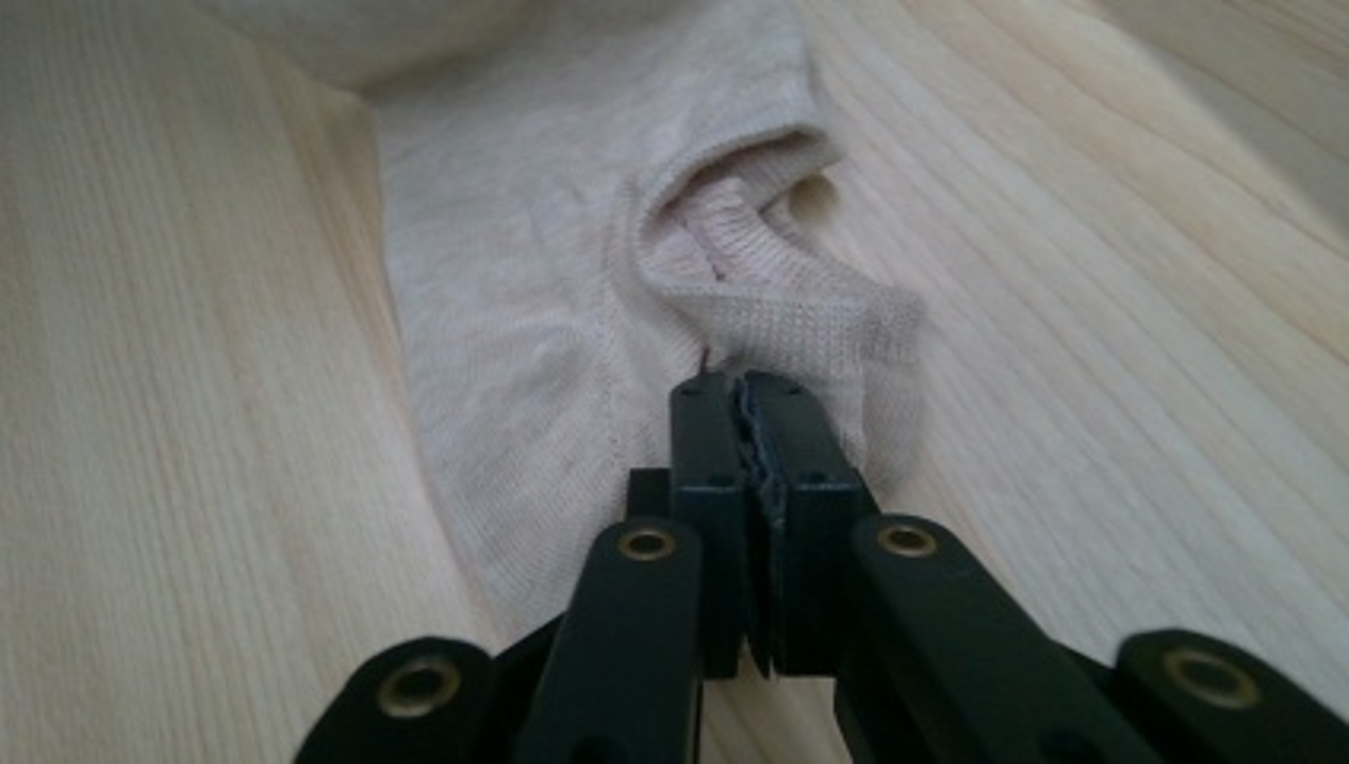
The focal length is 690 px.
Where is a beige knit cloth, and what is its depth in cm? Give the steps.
Position in the image: (602, 135)
Opposite edges: (398, 310), (818, 127)
Size in pixels = sqrt((818 - 398)^2 + (310 - 127)^2) = 458 px
Real size ≈ 8.3 cm
Distance from the camera = focal length * real size / size in pixels = 690 * 8.3 / 458 = 12.5 cm
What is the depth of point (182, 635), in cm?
11.6
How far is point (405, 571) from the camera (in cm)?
11.5
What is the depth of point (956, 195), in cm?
12.5
